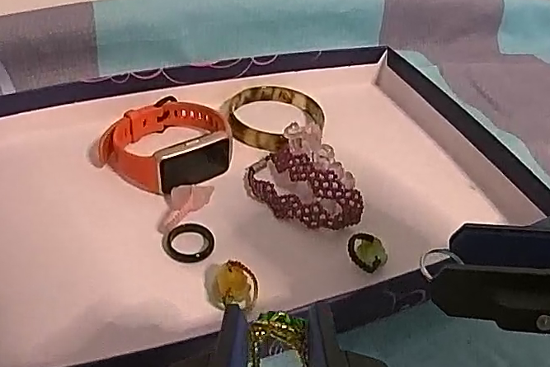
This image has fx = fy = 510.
1. teleop here, will the orange smartwatch near (202, 158) fit between the pads at 9 centimetres open? (Y/N)
Y
2. Tell me the distance between the camera and the orange smartwatch near (202, 158). Report lengths in centimetres. No need to be exact.
approximately 26 centimetres
